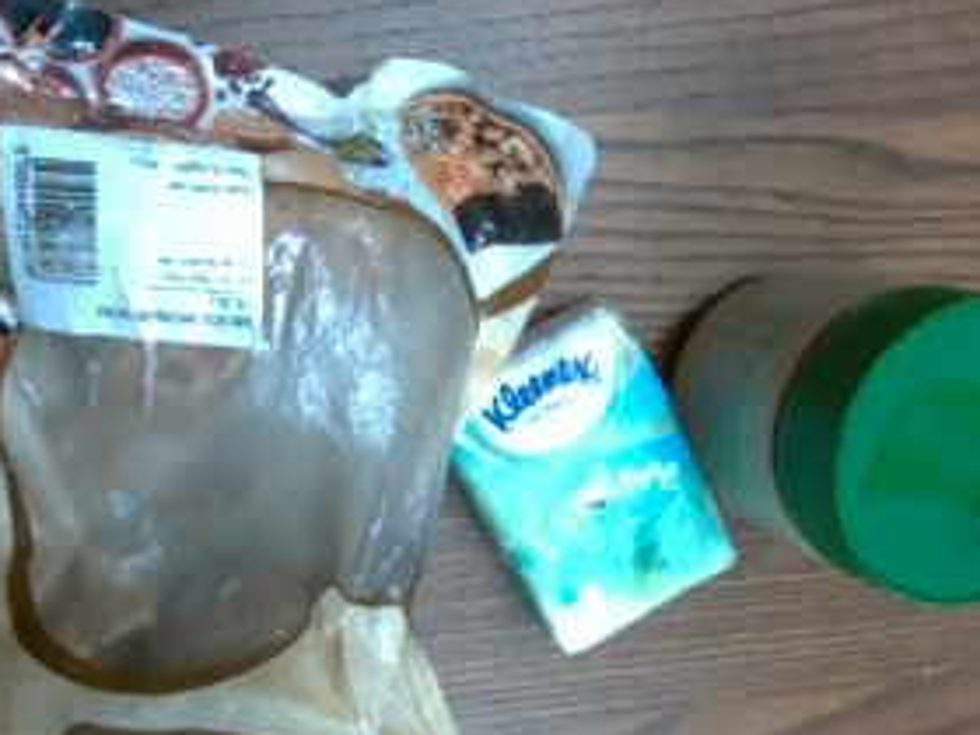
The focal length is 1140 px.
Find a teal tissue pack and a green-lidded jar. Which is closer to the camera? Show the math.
Teal tissue pack: at (572, 463), depth ≈ 27.5 cm
Green-lidded jar: at (894, 414), depth ≈ 23.0 cm
Comparison: 23.0 < 27.5
Closer: green-lidded jar
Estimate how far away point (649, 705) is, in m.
0.33
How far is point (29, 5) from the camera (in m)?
0.21
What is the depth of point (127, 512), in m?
0.26
